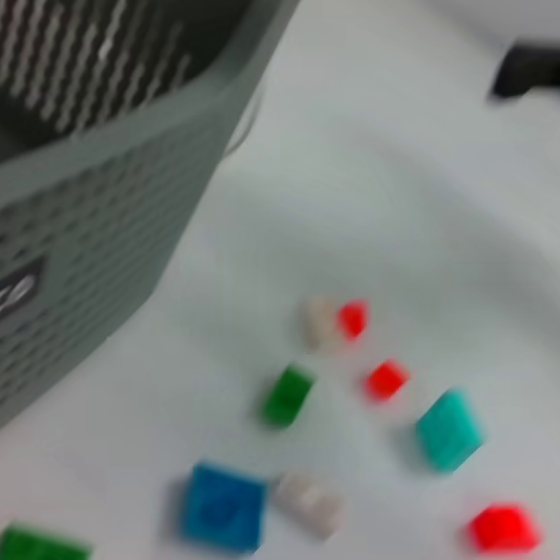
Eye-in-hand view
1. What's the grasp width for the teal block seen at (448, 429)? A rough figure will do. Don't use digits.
four centimetres
